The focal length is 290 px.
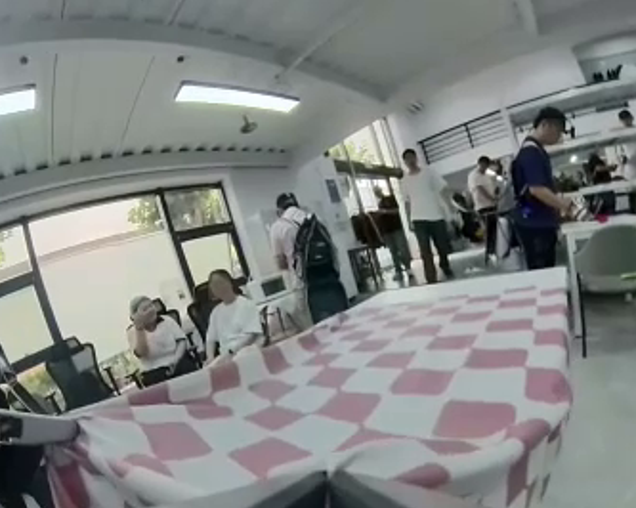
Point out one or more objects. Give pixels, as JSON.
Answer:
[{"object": "cloth", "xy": [350, 392]}]

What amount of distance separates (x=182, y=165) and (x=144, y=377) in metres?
2.69

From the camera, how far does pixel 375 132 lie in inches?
280.84

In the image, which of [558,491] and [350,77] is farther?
[350,77]

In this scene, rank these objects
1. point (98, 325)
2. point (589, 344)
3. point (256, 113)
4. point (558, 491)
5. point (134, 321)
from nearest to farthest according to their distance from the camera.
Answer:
point (558, 491) → point (589, 344) → point (134, 321) → point (98, 325) → point (256, 113)

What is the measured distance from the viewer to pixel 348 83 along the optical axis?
3.16 m

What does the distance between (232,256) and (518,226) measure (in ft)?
11.98

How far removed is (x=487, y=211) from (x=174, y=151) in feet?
14.62

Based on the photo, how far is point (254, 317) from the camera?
6.965 feet

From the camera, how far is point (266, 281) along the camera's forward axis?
10.551ft

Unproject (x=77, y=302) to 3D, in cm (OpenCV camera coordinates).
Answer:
(-273.6, 39.2, 273.9)

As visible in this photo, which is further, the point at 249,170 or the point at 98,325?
the point at 249,170

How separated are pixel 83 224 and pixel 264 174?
2.65m

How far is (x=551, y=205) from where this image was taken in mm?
1718

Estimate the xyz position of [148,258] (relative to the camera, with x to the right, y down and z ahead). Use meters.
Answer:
(-2.146, -0.022, 3.431)

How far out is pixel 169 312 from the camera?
2511mm

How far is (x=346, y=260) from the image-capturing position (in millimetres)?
4745

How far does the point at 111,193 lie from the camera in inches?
127.22
